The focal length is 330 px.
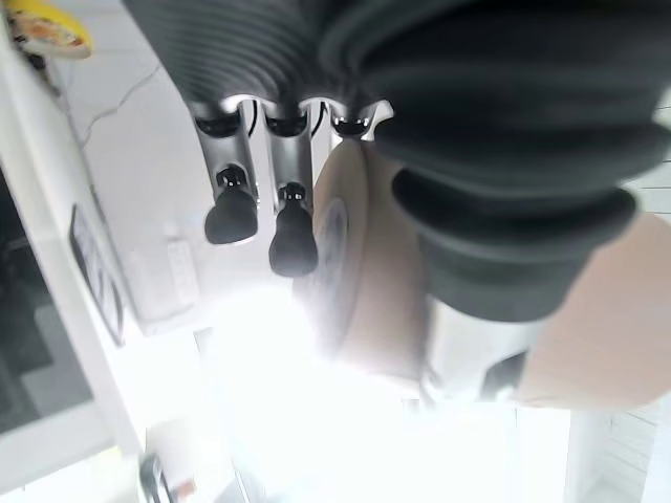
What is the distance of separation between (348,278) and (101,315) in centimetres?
67.1

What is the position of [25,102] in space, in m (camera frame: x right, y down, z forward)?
(-0.502, -0.262, 0.509)

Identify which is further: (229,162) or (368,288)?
(229,162)

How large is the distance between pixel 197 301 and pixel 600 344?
1.172m

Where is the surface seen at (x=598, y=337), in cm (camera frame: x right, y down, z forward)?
(8.1, 2.2, 10.3)

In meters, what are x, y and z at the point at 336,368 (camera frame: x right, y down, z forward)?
(-0.002, 0.031, 0.102)

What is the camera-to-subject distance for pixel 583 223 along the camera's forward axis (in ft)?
0.178

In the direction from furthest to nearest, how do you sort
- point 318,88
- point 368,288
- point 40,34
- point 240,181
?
point 40,34 → point 240,181 → point 368,288 → point 318,88

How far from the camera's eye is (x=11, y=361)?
509mm

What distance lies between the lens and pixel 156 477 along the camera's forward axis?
789mm

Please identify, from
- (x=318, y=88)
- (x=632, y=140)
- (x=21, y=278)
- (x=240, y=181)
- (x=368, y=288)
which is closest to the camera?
(x=632, y=140)

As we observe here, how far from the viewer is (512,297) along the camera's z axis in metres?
0.065

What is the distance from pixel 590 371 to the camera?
4.18 inches

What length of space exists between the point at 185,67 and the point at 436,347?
0.290 feet

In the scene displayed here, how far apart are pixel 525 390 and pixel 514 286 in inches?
2.47

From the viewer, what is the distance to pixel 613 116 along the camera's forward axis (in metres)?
0.045

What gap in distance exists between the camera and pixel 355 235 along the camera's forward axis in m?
0.096

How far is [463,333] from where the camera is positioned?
0.075 m

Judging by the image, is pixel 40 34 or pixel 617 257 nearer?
pixel 617 257

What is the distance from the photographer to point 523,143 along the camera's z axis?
0.157 ft

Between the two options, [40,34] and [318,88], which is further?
[40,34]

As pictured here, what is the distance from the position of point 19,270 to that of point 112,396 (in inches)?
9.72
